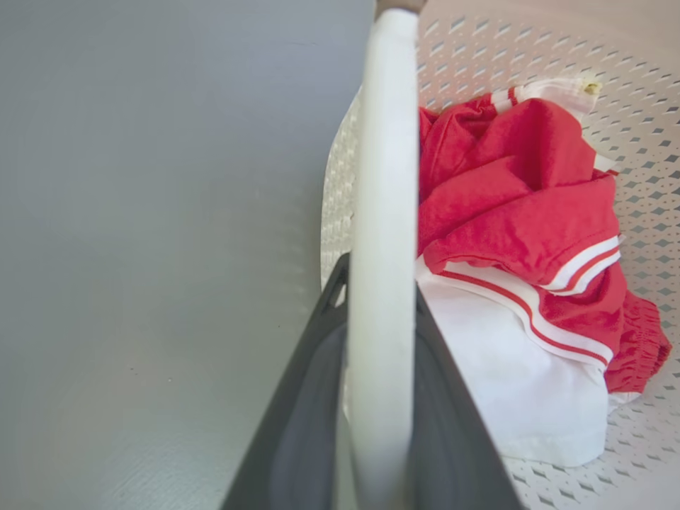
**How far are the spot at pixel column 319, row 52 and the spot at pixel column 86, row 432 from each other in m?**
around 0.24 meters

**Range to the spot at pixel column 81, row 137 in m?**
around 0.17 meters

**Do you think the spot at pixel column 524, row 300 or the spot at pixel column 319, row 52 is closer to the camera?**
the spot at pixel column 524, row 300

